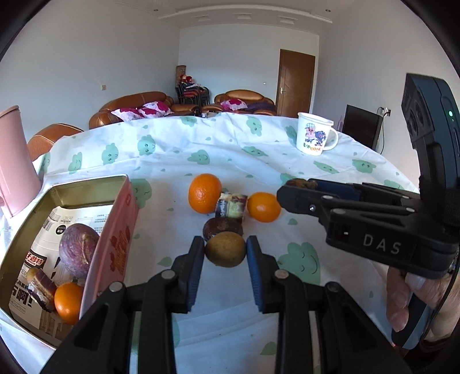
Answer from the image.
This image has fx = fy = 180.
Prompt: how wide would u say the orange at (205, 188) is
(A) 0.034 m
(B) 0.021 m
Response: A

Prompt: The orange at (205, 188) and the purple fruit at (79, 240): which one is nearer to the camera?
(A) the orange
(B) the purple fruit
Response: B

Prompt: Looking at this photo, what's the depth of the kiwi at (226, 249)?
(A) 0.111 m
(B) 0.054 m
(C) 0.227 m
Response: A

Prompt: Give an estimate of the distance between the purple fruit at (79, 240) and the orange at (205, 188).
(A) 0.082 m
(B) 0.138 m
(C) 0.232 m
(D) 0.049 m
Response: B

